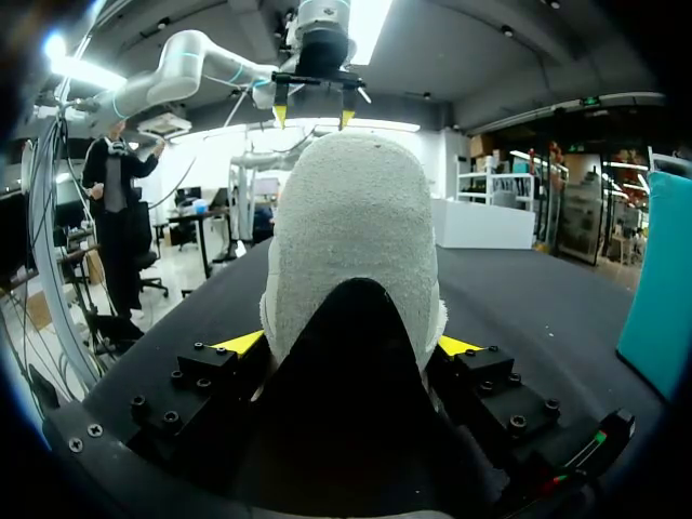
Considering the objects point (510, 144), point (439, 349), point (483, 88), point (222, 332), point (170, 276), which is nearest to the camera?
point (439, 349)

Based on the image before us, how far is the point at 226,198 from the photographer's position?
2101 millimetres

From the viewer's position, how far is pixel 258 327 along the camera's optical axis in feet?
0.551

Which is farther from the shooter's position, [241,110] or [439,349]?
[241,110]

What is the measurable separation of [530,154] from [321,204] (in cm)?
353.6

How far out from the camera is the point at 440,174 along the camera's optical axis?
4.555 meters

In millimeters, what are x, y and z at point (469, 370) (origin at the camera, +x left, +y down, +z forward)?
(-42, 39, 63)

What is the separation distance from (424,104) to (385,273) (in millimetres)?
5492

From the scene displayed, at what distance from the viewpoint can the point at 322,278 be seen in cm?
6.4

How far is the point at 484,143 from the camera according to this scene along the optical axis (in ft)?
12.127

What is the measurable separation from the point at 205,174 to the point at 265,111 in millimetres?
1911

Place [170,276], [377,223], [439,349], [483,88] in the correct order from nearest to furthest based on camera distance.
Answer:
[377,223]
[439,349]
[170,276]
[483,88]

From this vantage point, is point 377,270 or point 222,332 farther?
point 222,332

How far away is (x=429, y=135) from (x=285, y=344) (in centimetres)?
541.5

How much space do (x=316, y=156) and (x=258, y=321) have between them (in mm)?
155

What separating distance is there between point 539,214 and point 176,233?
6.099 metres

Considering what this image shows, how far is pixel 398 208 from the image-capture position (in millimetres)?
62

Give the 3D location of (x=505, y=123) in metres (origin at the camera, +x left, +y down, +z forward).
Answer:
(-2.924, -2.437, 2.977)

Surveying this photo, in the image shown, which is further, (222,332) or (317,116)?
(317,116)

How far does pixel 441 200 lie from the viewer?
458 mm

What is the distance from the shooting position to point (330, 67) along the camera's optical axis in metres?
0.269

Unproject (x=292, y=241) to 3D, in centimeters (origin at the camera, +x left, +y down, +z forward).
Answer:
(1.6, -0.4, 6.3)

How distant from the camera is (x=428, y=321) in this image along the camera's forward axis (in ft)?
0.241
